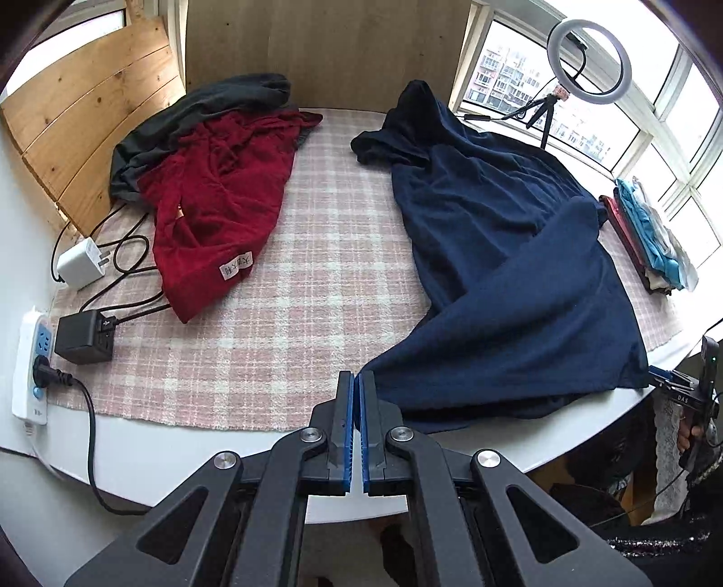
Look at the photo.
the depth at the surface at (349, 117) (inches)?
16.6 in

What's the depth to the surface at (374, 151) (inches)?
13.2 in

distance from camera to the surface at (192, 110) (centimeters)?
26.2 cm

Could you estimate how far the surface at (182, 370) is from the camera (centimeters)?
19.4 cm

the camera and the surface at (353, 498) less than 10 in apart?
Yep

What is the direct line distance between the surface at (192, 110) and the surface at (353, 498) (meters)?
0.481 m

